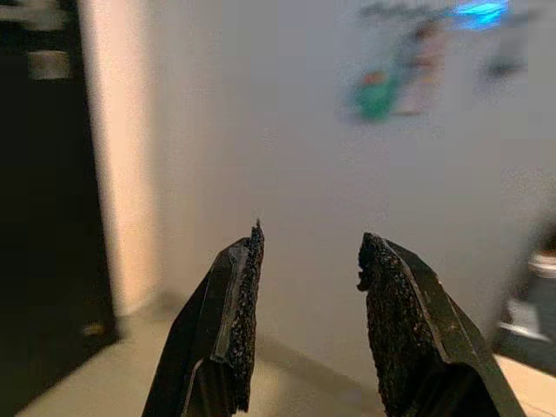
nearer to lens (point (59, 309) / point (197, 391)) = point (197, 391)
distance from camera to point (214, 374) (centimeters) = 6.9
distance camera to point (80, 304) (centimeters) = 87.5
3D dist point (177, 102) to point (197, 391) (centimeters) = 88.1
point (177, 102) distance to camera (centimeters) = 86.5
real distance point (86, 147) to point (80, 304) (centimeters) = 39.1
